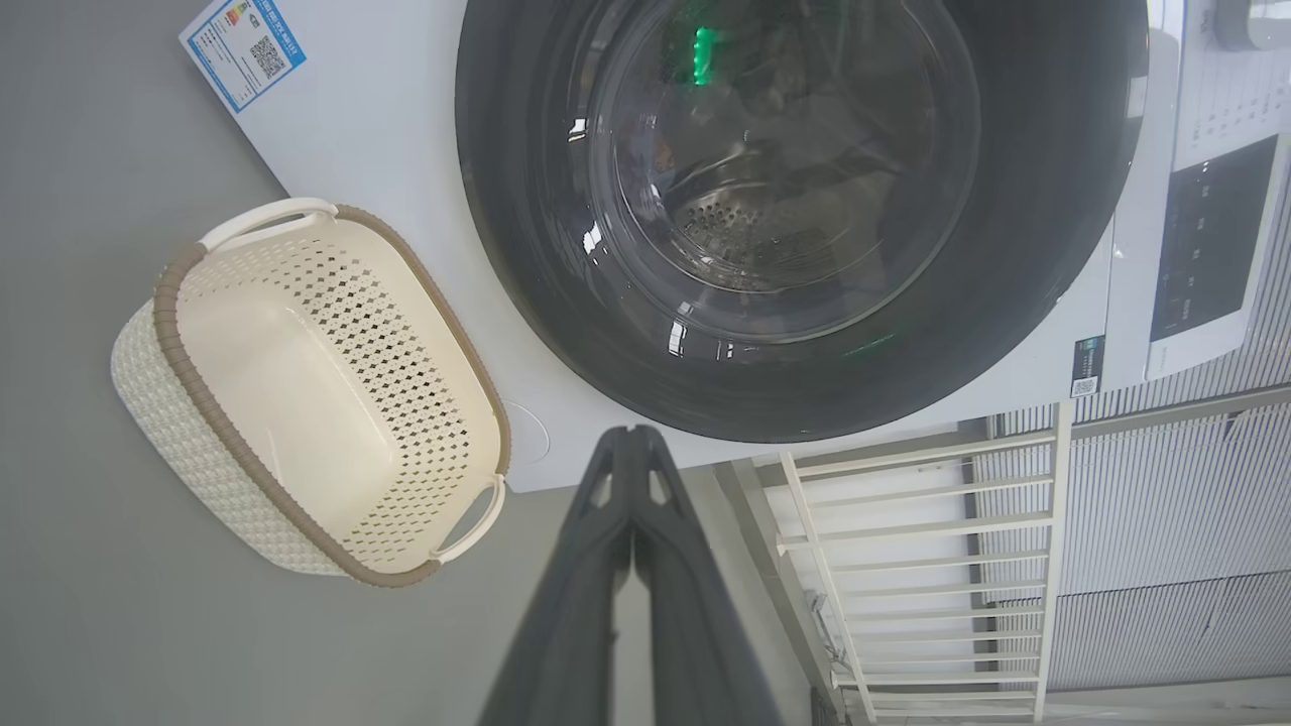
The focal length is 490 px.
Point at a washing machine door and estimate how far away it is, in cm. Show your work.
Pixel: (1010, 301)
Opposite edges: (474, 221), (1108, 221)
Apparent span = 1108 − 474 = 634 px
Physical span ≈ 45.8 cm
Distance = focal length × physical span ÷ apparent span = 490 × 45.8 ÷ 634 = 35.4 cm
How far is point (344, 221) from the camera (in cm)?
39.8
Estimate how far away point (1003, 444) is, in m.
1.271
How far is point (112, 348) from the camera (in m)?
0.326
